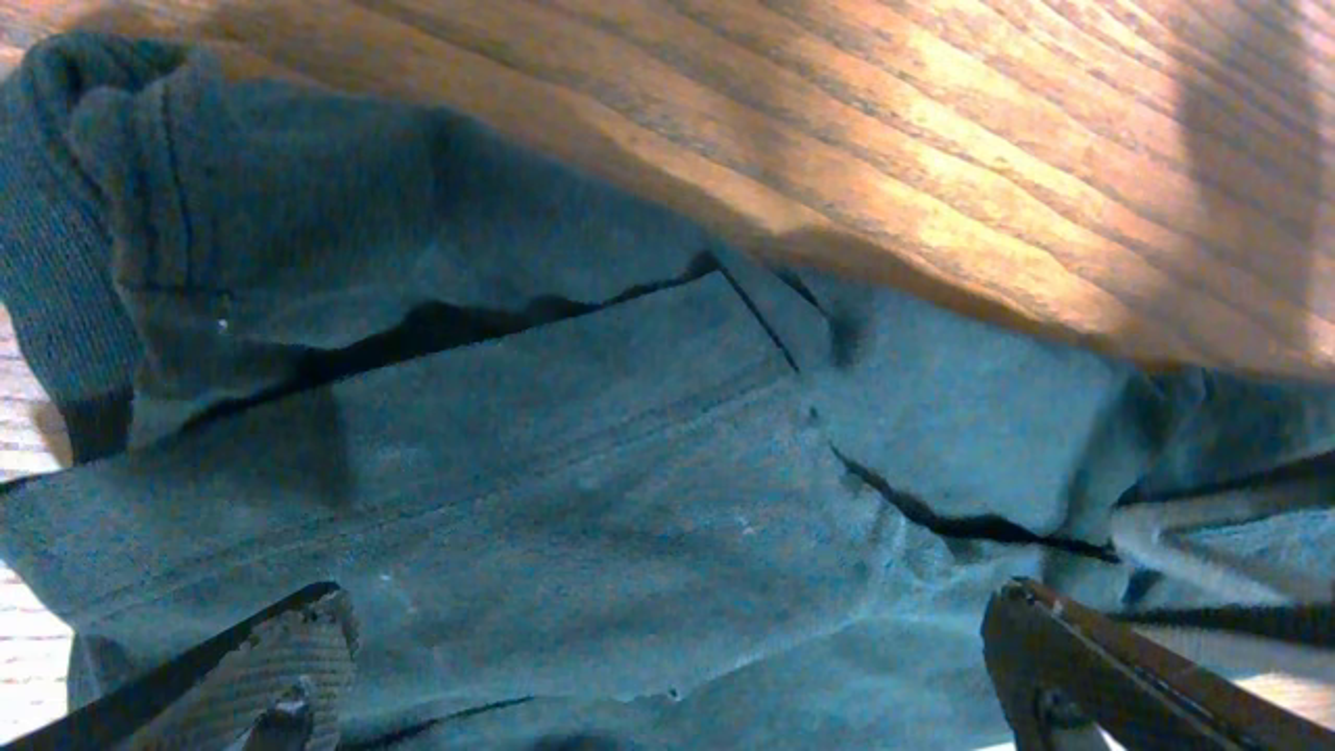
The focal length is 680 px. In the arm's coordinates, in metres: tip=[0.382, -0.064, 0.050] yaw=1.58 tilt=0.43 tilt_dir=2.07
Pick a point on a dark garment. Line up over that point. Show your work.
Dark garment: pixel (618, 449)
Going straight down, the gripper lands at: (583, 491)
Offset right in the image ≈ 0.008 m
Offset up in the image ≈ 0.008 m
Image right, in the arm's axes = (cos(yaw), sin(yaw)) = (cos(1.58), sin(1.58)) = (-0.009, 1.000)
Image up, in the arm's axes = (-sin(yaw), cos(yaw)) = (-1.000, -0.009)
Move = offset right × image right + offset up × image up = 0.008 × (-0.009, 1.000) + 0.008 × (-1.000, -0.009) = (-0.008, 0.008) m
Target = tip + move = (0.382, -0.064) + (-0.008, 0.008) = (0.374, -0.056) m
Length of the move = √((-0.008)² + 0.008²) = 0.011 m
Already lined up (within 0.02 m)? 0.011 < 0.02, so yes
